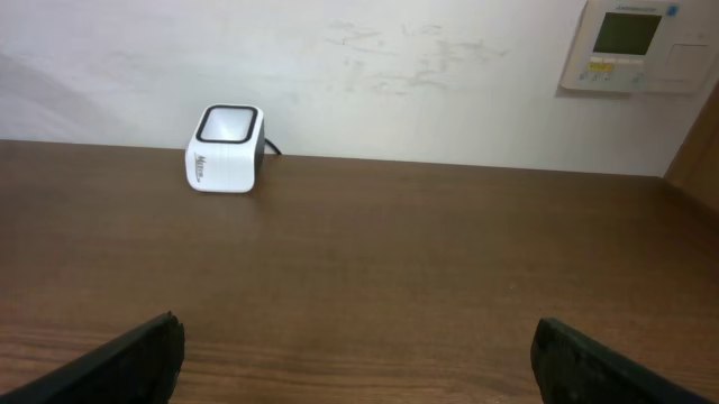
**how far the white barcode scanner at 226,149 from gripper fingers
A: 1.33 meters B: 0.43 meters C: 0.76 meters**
B

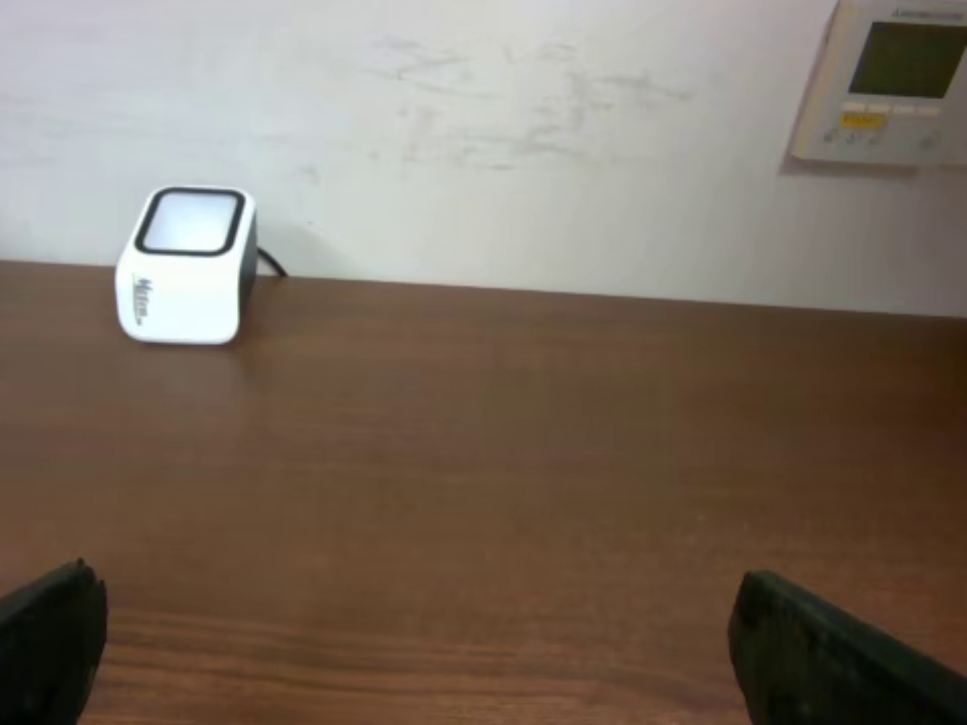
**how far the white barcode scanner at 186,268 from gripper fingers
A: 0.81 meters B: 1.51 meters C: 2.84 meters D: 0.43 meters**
D

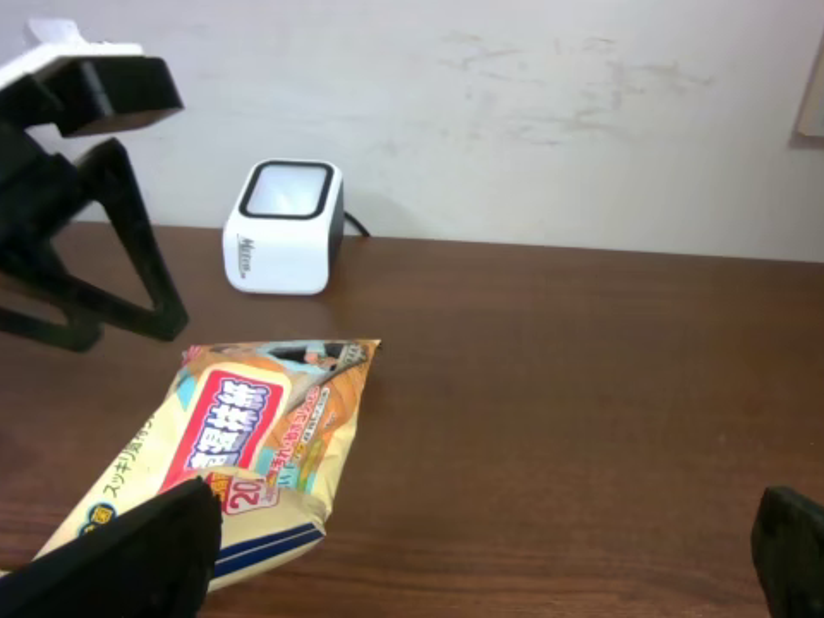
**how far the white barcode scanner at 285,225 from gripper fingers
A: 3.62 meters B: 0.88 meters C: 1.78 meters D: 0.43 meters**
D

